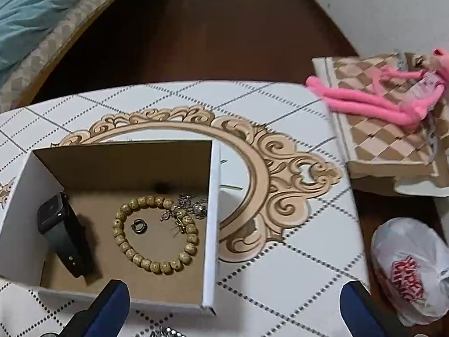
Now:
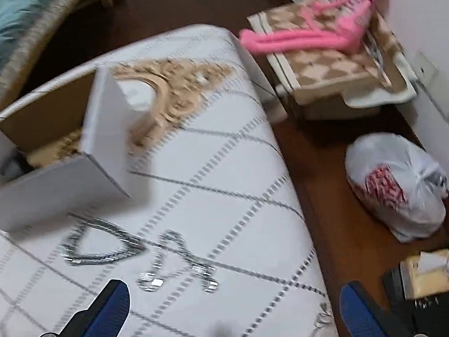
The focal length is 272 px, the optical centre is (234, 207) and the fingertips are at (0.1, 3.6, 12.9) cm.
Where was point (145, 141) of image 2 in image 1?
[239, 246]
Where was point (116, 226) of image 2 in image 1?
out of view
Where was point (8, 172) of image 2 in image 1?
[51, 234]
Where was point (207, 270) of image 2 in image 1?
out of view
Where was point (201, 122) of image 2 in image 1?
[305, 240]
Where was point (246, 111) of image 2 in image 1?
[351, 241]
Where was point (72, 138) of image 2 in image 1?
[140, 203]
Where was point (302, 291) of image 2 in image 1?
out of view
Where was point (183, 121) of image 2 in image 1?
[285, 233]
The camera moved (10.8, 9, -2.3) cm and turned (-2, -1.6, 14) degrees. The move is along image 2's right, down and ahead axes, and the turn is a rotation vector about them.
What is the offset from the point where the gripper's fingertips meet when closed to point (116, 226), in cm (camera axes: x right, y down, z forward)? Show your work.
Match in image 1: out of view, so can't triangulate
Estimated depth ~ 22.2 cm
Right of the camera ~ -10.3 cm
Down from the camera ~ 1.7 cm
Offset = (right, down, depth) - fingertips = (-10.3, 1.7, 22.2) - (0.1, 3.6, 12.9) = (-10.4, -1.9, 9.3) cm
Is that point where the fingertips would close? no
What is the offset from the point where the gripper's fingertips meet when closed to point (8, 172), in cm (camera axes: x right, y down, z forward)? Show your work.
Match in image 1: (51, 234)
Lens distortion: too large to triangulate
Estimated depth ~ 21.4 cm
Right of the camera ~ -24.2 cm
Down from the camera ~ -3.8 cm
Offset = (right, down, depth) - fingertips = (-24.2, -3.8, 21.4) - (0.1, 3.6, 12.9) = (-24.3, -7.4, 8.5) cm
Is that point where the fingertips would close? no
